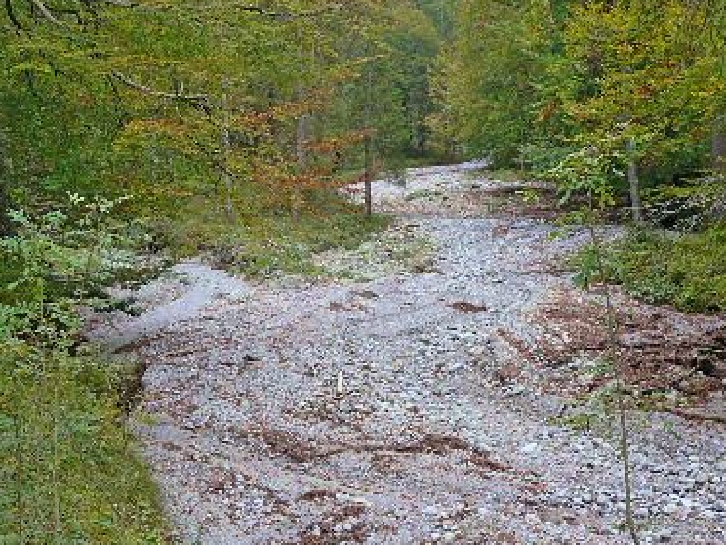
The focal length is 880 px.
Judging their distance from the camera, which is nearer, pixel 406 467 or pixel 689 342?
pixel 406 467

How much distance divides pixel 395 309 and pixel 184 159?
7314 mm

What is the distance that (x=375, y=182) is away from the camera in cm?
4115

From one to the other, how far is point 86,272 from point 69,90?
17.4 feet

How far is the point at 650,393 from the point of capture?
12.0 meters

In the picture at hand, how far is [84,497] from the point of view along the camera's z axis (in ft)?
23.6

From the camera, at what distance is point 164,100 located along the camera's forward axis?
11834 millimetres

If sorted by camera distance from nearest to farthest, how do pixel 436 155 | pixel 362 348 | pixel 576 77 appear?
pixel 362 348
pixel 576 77
pixel 436 155

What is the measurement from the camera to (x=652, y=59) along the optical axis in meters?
15.4

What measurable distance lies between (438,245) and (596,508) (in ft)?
52.7

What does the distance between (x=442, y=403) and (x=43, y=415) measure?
285 inches

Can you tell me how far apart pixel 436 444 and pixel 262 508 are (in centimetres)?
276

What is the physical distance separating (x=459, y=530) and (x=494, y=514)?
1.77ft

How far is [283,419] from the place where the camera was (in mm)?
12472

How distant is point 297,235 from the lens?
1450 cm

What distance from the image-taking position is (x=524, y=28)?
80.1 ft

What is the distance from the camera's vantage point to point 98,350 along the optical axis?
14049mm

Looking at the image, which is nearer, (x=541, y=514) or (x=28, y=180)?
(x=541, y=514)

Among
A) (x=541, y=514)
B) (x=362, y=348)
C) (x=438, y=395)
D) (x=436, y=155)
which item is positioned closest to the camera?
(x=541, y=514)

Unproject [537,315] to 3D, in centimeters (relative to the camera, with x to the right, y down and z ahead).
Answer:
(323, 80, 1625)

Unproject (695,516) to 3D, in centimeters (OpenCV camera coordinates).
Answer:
(342, 250, 891)

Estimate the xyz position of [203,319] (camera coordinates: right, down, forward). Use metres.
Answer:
(-3.30, 0.98, 18.29)

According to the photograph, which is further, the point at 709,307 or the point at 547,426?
the point at 709,307
